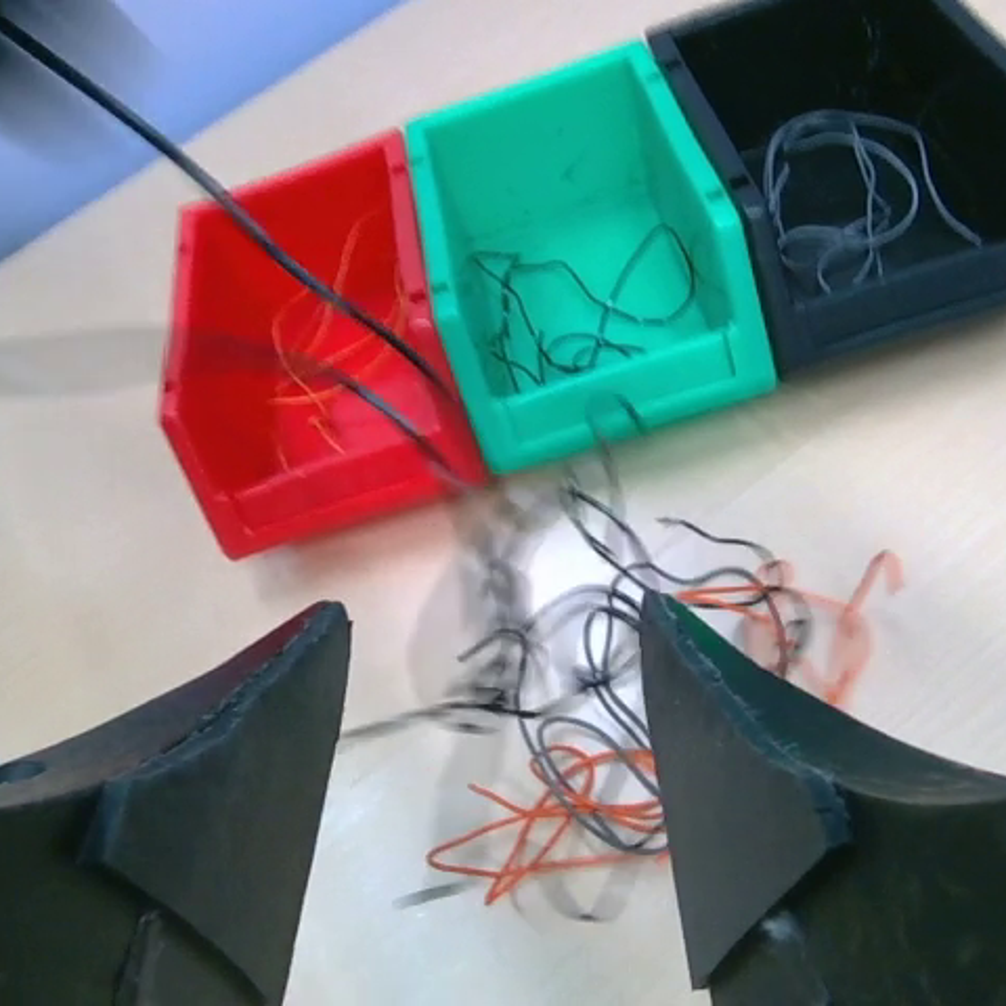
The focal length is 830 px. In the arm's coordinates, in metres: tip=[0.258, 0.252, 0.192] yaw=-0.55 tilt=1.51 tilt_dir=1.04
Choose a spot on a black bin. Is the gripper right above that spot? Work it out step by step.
Black bin: at (826, 53)
Going straight down, the gripper lands at: (629, 847)
Offset right in the picture ≈ 0.134 m
Offset up in the picture ≈ 0.333 m
Picture right, in the arm's axes = (cos(yaw), sin(yaw)) = (cos(-0.55), sin(-0.55)) = (0.853, -0.523)
Picture up, in the arm's axes = (-sin(yaw), cos(yaw)) = (0.523, 0.853)
Move = offset right · picture right + offset up · picture up = 0.134 · (0.853, -0.523) + 0.333 · (0.523, 0.853) = (0.288, 0.214) m
Goal = tip + move = (0.258, 0.252) + (0.288, 0.214) = (0.546, 0.466) m
Distance to move = √(0.288² + 0.214²) = 0.359 m
Lined up (within 0.02 m)? 0.359 ≥ 0.02, so no
